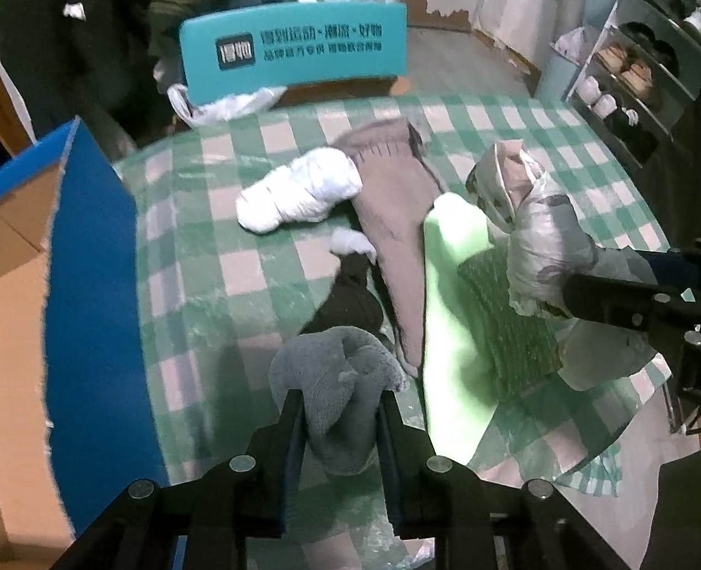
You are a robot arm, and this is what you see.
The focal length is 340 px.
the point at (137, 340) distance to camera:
20.0 centimeters
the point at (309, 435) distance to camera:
9.8 centimeters
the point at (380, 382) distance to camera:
11.2 centimeters
